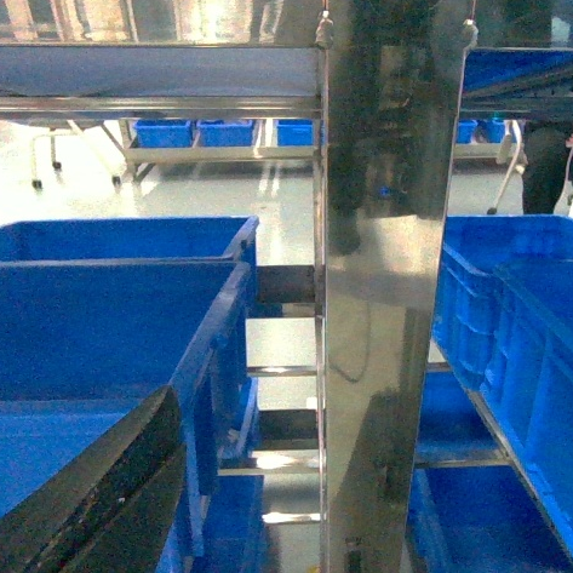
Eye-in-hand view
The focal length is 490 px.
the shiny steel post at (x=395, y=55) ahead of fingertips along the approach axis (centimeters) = 6.6
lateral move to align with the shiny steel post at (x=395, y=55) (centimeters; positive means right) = +0.6
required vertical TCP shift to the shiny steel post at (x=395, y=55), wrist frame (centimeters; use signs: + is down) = -6.0
